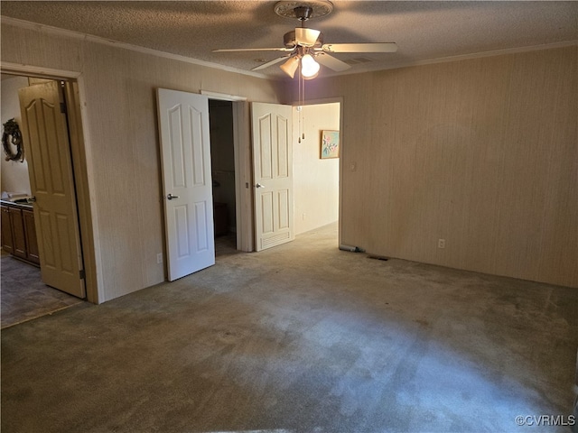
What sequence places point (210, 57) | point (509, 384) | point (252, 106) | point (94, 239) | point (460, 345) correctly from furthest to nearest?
point (252, 106)
point (210, 57)
point (94, 239)
point (460, 345)
point (509, 384)

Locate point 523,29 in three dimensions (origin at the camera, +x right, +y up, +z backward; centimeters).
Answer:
(200, 160, -321)

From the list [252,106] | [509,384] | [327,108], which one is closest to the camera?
[509,384]

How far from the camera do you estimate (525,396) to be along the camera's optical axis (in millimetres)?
2221

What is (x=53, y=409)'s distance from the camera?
7.02 feet

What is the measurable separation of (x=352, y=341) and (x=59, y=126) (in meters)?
3.20

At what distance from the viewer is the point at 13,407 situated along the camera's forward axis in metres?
2.16

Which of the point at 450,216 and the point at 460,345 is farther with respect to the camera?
the point at 450,216

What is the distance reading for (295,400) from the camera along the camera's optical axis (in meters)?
2.19

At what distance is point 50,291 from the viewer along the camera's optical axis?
3928mm

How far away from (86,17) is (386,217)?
12.7 feet

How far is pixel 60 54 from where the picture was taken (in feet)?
10.4

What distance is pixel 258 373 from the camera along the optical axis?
2461mm

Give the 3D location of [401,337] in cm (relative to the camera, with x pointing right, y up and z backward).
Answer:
(87, -94, -290)

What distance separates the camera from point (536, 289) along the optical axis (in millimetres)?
3871

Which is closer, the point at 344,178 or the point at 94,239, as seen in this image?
the point at 94,239

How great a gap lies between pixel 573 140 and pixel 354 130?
241 cm

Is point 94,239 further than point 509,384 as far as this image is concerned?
Yes

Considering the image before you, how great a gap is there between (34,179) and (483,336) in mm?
4448

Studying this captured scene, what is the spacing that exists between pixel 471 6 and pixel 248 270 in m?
3.36

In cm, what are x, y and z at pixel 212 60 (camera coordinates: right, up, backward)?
(-88, 180, -435)

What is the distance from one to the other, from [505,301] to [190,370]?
115 inches

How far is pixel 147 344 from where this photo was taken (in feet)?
9.32
